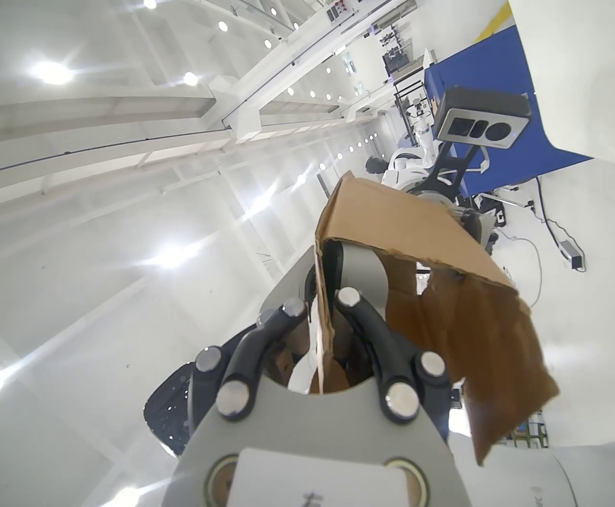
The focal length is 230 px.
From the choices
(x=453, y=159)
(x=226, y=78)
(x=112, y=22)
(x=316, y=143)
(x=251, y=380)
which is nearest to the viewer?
(x=251, y=380)

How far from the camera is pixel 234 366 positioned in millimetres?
67

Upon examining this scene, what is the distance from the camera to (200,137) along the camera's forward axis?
4.08 meters

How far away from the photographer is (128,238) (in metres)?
3.42

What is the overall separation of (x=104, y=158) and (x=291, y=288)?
4328 millimetres

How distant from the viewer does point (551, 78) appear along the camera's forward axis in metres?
0.38

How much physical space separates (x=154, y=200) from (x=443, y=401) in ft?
15.32

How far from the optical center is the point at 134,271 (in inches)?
134.68

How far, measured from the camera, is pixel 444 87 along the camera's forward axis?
0.95m

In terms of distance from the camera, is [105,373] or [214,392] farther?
[105,373]

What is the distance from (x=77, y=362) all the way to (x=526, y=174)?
4.99m

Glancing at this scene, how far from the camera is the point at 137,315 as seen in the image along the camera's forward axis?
3.41 m

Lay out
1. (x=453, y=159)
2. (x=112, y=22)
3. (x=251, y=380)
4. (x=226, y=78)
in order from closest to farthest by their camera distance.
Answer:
(x=251, y=380) → (x=453, y=159) → (x=112, y=22) → (x=226, y=78)

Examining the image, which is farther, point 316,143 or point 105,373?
point 316,143

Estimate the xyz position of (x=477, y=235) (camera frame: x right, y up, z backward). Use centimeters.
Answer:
(14.4, 0.8, -20.5)

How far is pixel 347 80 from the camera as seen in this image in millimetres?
6989

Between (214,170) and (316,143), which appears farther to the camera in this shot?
(316,143)

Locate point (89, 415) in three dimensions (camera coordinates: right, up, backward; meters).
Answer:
(-3.153, -2.353, -2.817)

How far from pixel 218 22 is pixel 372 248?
261.05 inches

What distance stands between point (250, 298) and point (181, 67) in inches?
173.13

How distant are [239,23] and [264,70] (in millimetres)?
1592

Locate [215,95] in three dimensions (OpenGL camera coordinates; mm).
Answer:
(-1973, 2938, -4400)

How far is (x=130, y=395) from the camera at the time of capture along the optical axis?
319.6 cm
